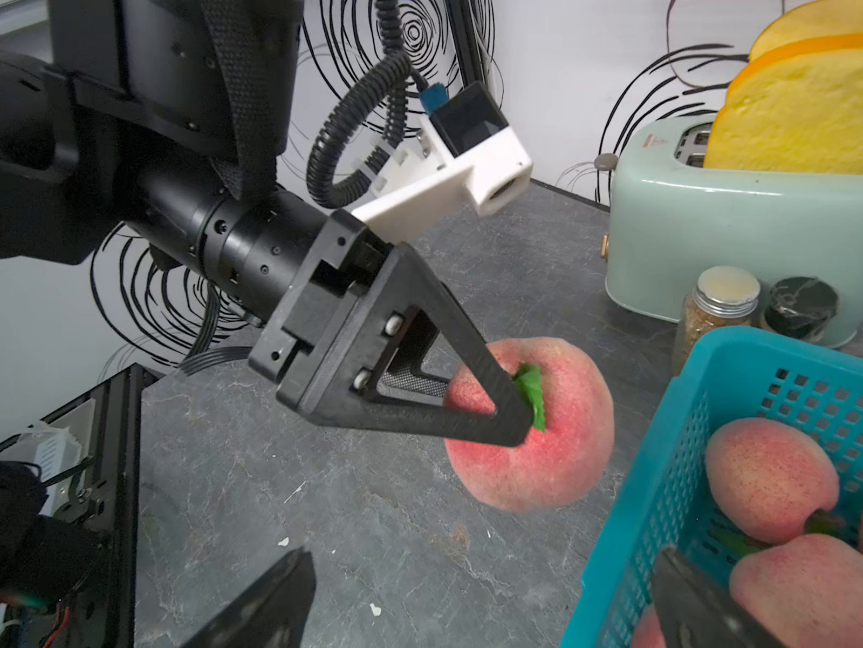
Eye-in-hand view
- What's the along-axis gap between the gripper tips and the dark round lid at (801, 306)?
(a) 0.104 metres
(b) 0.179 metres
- (b) 0.179 metres
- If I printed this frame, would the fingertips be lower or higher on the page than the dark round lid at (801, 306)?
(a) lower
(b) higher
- (a) lower
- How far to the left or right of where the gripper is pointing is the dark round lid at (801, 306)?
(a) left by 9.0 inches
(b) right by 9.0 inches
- (b) right by 9.0 inches
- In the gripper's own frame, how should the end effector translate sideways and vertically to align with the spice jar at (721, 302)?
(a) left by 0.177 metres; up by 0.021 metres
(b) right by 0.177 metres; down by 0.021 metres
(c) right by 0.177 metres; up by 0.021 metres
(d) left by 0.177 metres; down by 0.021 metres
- (b) right by 0.177 metres; down by 0.021 metres
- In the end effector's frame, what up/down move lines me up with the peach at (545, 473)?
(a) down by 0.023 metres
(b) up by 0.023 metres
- (a) down by 0.023 metres
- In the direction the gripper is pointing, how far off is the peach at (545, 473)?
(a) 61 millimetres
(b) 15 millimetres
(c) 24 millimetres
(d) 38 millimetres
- (d) 38 millimetres
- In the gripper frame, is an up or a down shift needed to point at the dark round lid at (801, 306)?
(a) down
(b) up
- (a) down
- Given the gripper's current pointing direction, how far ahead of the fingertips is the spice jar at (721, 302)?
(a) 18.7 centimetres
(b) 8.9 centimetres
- (a) 18.7 centimetres
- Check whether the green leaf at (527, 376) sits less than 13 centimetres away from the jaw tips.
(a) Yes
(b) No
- (a) Yes
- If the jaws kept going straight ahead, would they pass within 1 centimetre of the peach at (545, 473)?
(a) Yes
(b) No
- (b) No
